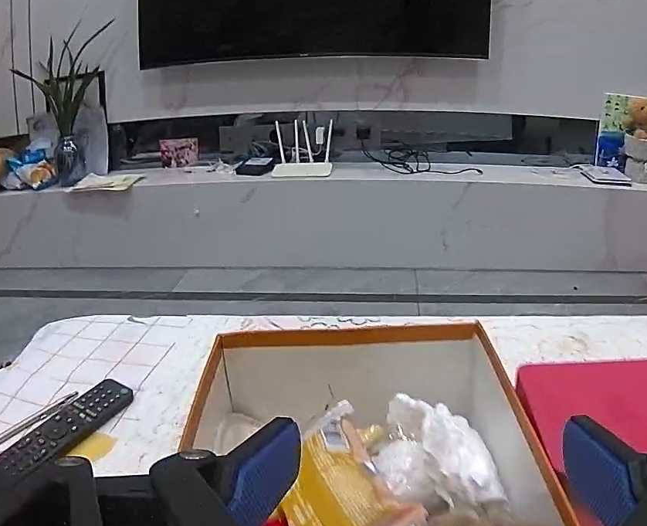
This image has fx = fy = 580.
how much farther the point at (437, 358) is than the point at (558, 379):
0.10 meters
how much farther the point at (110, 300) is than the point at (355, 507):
1.45 meters
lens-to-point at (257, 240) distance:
1.89 meters
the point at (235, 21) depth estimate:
1.78 meters
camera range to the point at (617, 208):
1.69 meters
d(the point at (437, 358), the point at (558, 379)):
0.12 meters
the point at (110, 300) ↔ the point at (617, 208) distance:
1.65 meters
